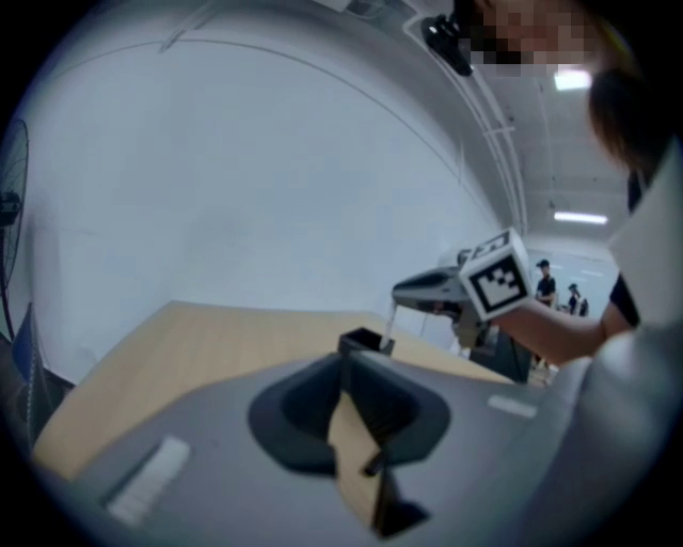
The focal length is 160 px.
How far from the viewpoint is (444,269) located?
23.5cm

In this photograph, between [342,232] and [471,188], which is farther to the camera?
[471,188]

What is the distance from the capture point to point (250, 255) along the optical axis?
579 millimetres

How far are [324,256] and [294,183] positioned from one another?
352 mm

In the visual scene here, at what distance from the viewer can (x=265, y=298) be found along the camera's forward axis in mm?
636

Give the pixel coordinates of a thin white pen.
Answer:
[391, 321]

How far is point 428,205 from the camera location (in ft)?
3.535

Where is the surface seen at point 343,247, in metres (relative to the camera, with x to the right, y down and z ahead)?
(0.000, -0.127, 0.781)

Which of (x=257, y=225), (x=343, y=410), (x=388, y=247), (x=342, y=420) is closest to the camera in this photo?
(x=342, y=420)

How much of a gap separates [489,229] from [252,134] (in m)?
3.170

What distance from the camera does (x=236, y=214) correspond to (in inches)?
20.65

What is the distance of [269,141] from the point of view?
1.711 ft

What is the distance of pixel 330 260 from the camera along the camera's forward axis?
2.488 feet

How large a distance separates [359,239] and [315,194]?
309 millimetres

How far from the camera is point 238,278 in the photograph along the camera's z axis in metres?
0.569

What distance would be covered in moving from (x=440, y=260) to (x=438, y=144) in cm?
104.5

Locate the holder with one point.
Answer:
(361,342)

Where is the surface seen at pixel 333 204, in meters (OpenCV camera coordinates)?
(-0.045, -0.321, 0.717)

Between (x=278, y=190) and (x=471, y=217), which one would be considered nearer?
(x=278, y=190)
